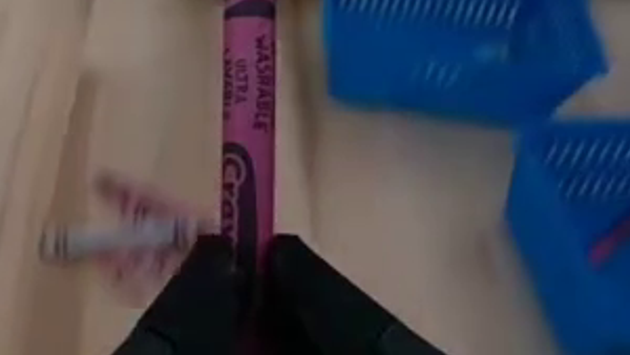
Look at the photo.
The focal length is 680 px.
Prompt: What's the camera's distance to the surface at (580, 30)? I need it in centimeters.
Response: 42.1 centimeters

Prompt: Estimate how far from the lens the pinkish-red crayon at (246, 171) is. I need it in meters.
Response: 0.102 meters

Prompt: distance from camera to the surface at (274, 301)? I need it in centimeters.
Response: 8.8 centimeters

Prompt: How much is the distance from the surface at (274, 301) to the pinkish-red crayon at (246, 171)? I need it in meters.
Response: 0.023 meters

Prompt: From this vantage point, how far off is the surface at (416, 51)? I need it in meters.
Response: 0.398 meters

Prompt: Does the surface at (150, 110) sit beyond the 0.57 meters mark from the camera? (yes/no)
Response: no

